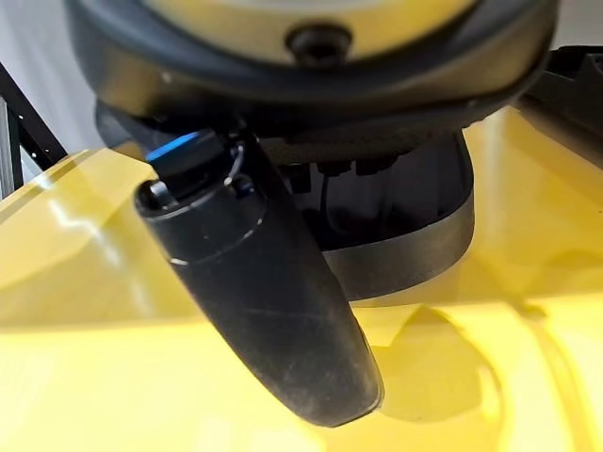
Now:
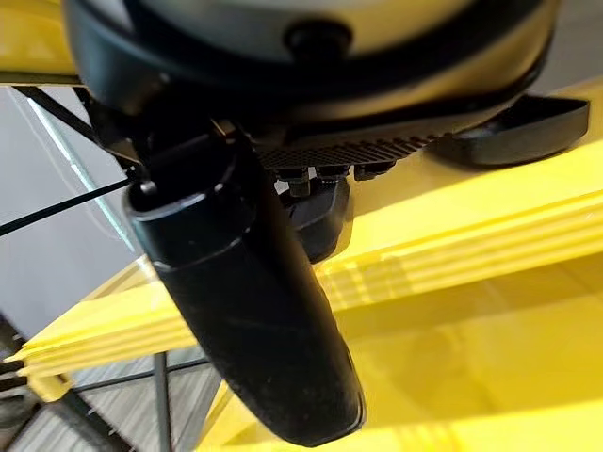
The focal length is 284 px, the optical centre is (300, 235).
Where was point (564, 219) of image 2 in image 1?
out of view
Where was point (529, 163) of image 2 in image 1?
out of view
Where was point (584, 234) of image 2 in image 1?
out of view
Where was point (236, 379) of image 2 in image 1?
on the gripper
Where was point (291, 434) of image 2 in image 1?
on the gripper
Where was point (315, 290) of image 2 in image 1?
on the gripper
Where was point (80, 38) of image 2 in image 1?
on the gripper
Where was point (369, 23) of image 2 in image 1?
on the gripper
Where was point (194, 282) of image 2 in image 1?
on the gripper
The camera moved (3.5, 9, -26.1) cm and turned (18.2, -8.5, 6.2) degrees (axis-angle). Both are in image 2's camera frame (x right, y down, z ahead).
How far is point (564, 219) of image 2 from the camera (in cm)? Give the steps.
In image 1: out of view, so can't triangulate
Depth by eye ≈ 19.9 cm
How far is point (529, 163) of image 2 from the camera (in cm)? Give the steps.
In image 1: out of view, so can't triangulate
Depth by eye ≈ 28.6 cm
